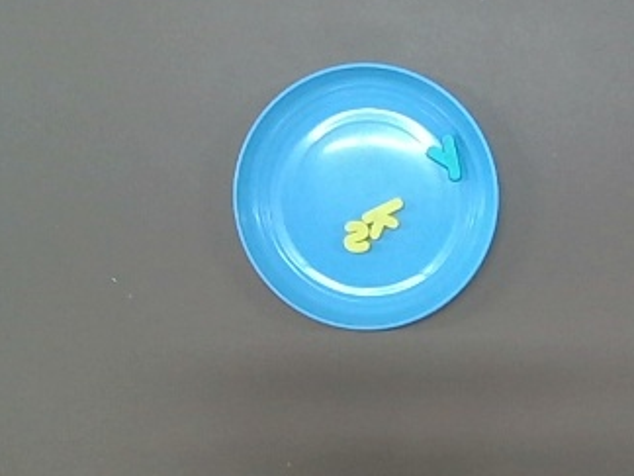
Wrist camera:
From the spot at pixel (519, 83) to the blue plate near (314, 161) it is 7 inches.
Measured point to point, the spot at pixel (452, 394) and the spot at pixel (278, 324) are 6 inches apart.
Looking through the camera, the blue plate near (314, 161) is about 23 inches away.
